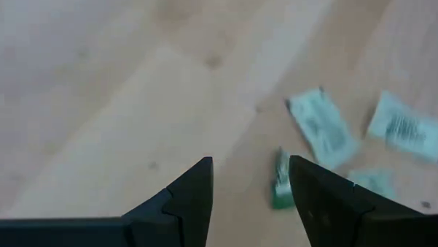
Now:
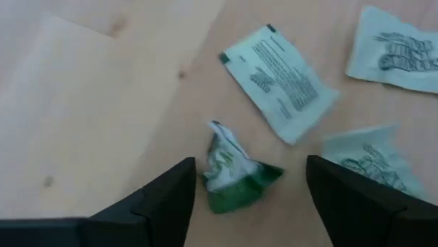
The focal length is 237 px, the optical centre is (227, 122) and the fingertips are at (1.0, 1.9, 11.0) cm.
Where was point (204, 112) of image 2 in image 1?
[272, 138]
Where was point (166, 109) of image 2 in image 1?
[245, 131]
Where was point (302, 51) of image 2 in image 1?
[340, 110]
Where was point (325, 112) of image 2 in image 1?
[351, 155]
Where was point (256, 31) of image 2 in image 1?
[313, 90]
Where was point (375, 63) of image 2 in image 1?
[384, 128]
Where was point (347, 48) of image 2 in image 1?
[369, 113]
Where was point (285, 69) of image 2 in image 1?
[328, 120]
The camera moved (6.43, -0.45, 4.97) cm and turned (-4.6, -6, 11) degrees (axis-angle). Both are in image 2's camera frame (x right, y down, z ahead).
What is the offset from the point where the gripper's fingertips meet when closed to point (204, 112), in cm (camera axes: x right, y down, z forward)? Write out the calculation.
Same point in image 1: (272, 138)
Lens distortion: small
With the camera's turn undone = (272, 138) rotated by (4.6, 6, -11) degrees = (299, 108)
Parallax in x = 299 − 204 = 95 px
Pixels from centre = 299 − 227 = 72 px
Depth = (focal length × move right − pixels from centre × move ahead) / parallax = (237 × 6.43 − 72 × 4.97) / 95 = (1523.91 − 357.84) / 95 = 1166.07 / 95 = 12.3 cm
Right of the camera = (x − centre x) × depth / focal length = (204 − 227) × 12.3 / 237 = -1.2 cm
Down from the camera = (y − centre y) × depth / focal length = (112 − 122) × 12.3 / 237 = -0.5 cm
From the fingertips = (right, down, depth) − fingertips = (-1.2, -0.5, 12.3) − (1.0, 1.9, 11.0) = (-2.2, -2.4, 1.3) cm
Between the fingers? no
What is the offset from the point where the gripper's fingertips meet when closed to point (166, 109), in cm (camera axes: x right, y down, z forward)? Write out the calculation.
Same point in image 1: (245, 131)
Lens distortion: small
With the camera's turn undone = (245, 131) rotated by (4.6, 6, -11) degrees = (270, 106)
Parallax in x = 270 − 166 = 104 px
Pixels from centre = 270 − 227 = 43 px
Depth = (focal length × move right − pixels from centre × move ahead) / parallax = (237 × 6.43 − 43 × 4.97) / 104 = (1523.91 − 213.71) / 104 = 1310.2 / 104 = 12.6 cm
Right of the camera = (x − centre x) × depth / focal length = (166 − 227) × 12.6 / 237 = -3.2 cm
Down from the camera = (y − centre y) × depth / focal length = (109 − 122) × 12.6 / 237 = -0.7 cm
From the fingertips = (right, down, depth) − fingertips = (-3.2, -0.7, 12.6) − (1.0, 1.9, 11.0) = (-4.2, -2.6, 1.6) cm
Between the fingers? no
